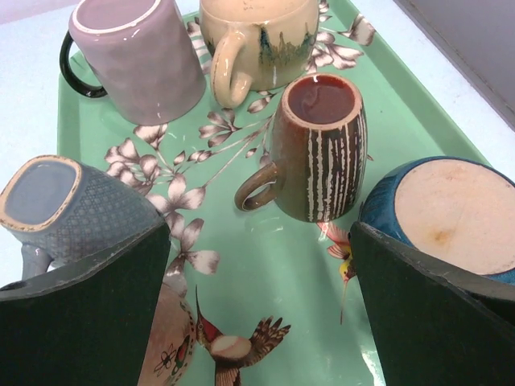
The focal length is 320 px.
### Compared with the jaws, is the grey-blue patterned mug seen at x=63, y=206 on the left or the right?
Confirmed: left.

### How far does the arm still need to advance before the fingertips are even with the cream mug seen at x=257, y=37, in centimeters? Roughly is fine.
16 centimeters ahead.

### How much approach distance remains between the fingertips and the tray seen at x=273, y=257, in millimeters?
It's 20 millimeters.

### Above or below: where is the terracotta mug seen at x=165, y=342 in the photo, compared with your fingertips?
The terracotta mug seen at x=165, y=342 appears below the fingertips in the photo.

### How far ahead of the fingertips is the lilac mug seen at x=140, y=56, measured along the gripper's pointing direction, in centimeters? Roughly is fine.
14 centimeters more.

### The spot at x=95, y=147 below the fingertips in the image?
No.

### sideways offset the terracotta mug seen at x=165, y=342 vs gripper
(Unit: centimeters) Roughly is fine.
5 centimeters to the left, more or less.

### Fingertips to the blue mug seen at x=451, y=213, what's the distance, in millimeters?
The gap is 93 millimeters.

